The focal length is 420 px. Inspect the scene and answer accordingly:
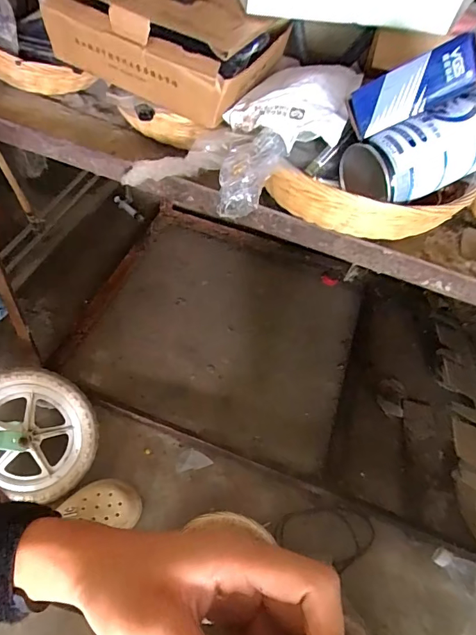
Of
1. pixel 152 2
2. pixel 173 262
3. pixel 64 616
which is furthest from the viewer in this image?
pixel 173 262

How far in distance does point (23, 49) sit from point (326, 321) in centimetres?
95.2

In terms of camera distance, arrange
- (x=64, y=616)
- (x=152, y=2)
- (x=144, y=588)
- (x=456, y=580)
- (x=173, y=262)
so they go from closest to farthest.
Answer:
(x=144, y=588) < (x=152, y=2) < (x=64, y=616) < (x=456, y=580) < (x=173, y=262)

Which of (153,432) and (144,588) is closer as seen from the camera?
(144,588)

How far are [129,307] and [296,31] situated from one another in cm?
74.6

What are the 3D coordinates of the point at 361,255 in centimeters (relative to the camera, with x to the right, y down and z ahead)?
(11.5, -5.5, 43.1)

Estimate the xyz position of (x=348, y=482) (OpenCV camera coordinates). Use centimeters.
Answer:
(22.9, 35.2, 87.0)

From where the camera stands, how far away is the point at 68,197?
101.5 cm

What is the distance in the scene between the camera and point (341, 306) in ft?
4.232

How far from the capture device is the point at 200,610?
6.46 inches

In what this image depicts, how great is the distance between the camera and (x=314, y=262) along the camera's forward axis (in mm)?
1344

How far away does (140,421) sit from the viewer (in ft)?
2.872

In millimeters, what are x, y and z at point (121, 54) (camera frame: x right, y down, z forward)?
(-108, -231, 397)

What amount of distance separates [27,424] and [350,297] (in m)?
0.970

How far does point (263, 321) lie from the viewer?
1.169m

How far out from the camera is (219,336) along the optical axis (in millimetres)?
1103

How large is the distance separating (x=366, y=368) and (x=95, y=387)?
692 mm

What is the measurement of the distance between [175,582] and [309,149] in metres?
0.395

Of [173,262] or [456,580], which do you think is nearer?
[456,580]

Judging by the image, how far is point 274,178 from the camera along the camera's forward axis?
15.60 inches

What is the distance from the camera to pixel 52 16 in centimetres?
39.9

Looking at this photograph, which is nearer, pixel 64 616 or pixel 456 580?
pixel 64 616

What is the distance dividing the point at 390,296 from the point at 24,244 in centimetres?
102.4
